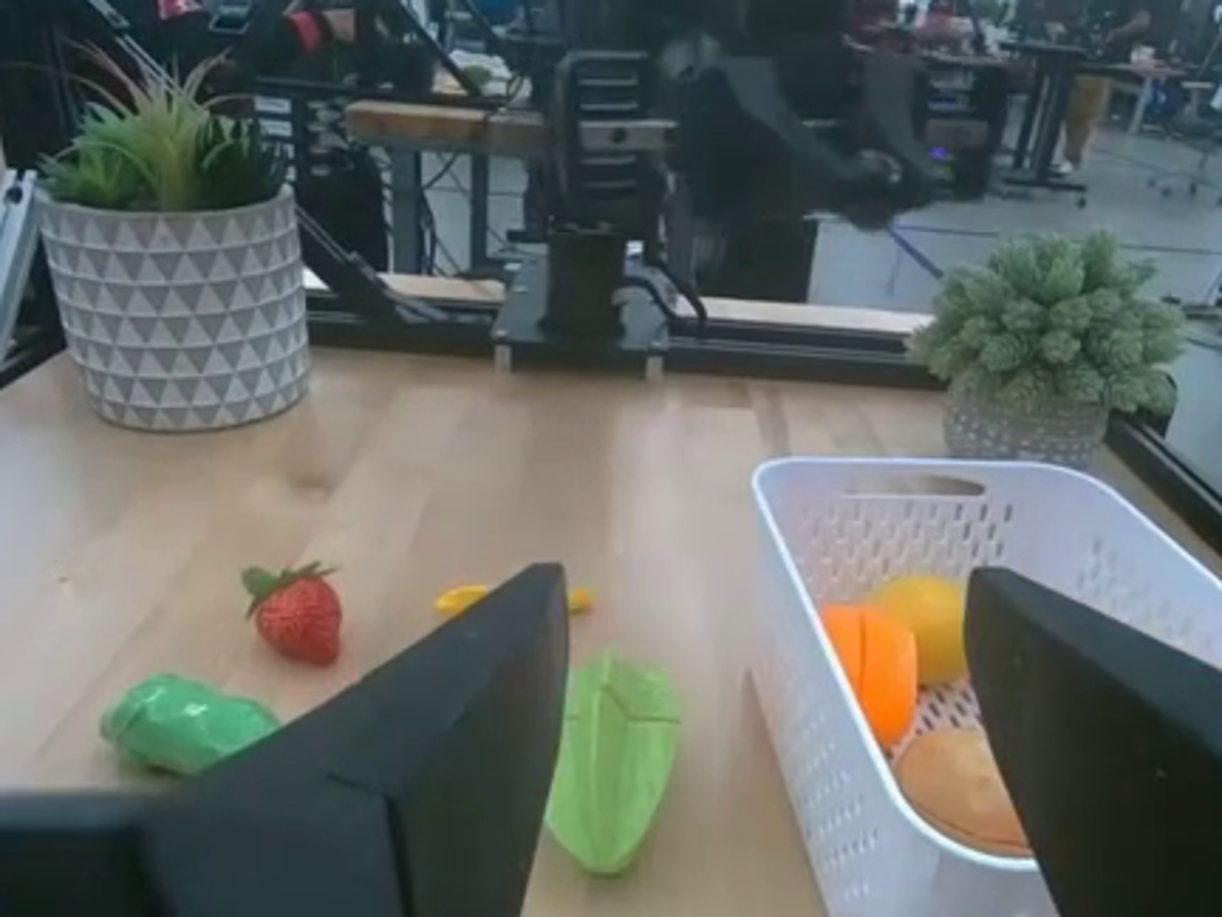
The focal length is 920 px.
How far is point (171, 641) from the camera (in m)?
0.365
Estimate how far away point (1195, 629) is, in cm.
33.1
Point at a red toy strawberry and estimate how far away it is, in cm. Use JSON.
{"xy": [292, 612], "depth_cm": 35.3}
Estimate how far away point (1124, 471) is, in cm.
59.5
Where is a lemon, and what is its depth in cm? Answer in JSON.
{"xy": [923, 601], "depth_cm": 35.8}
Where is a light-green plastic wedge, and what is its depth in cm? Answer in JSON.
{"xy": [620, 734], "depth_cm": 29.4}
